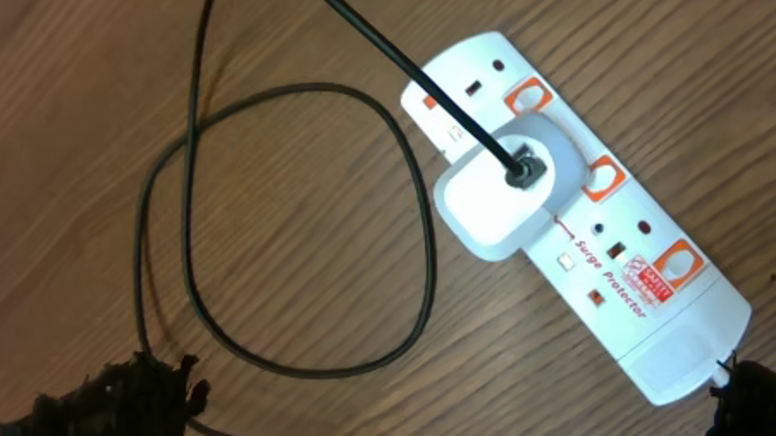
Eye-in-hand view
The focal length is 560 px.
Suppose the robot spins its wrist half a turn around the camera's viewing axis. Would the socket seen at (666,331) then appear left or right of the white adapter seen at (494,195)? -> Left.
Suppose the lens faces south horizontally: is the red-marked switches seen at (606,181) more to the west or east of the image centre? -> West.
Using clock directions with 12 straight ahead, is the red-marked switches seen at (606,181) nearer 9 o'clock or 3 o'clock for someone behind the camera facing the same way? -> 3 o'clock.
In this photo, which way should my eyes move to go from the socket seen at (666,331) to the white adapter seen at (494,195), right or left? -> Left.
